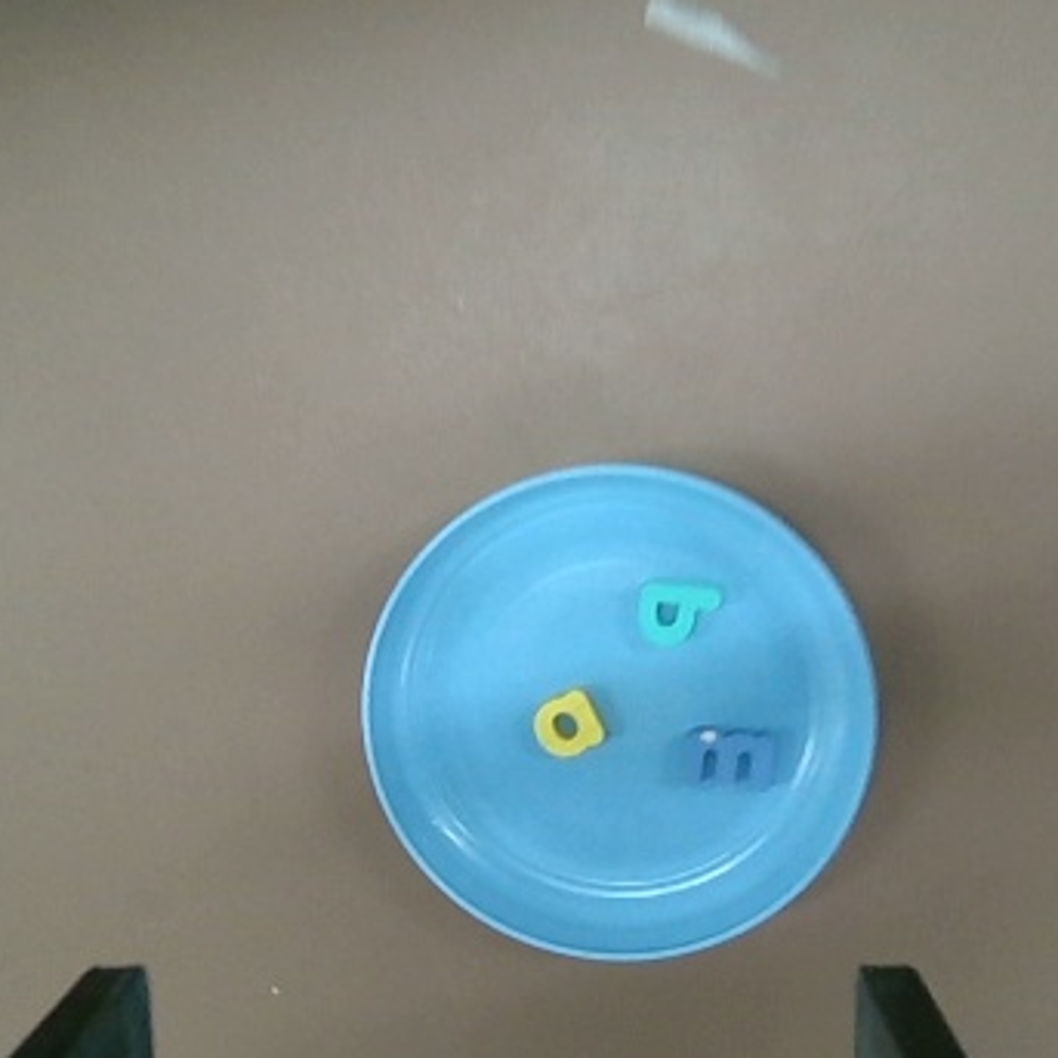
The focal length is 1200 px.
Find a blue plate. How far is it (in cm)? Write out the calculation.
Pixel: (652, 843)
Edge pixels: (365, 712), (874, 712)
Span in the image = 874 - 365 = 509 px
Actual span ~ 19.6 cm
Distance from the camera = focal length * actual span / span in the image = 1200 * 19.6 / 509 = 46.2 cm
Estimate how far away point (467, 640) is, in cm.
47.5
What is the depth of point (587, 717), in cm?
47.3
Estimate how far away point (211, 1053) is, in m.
0.520
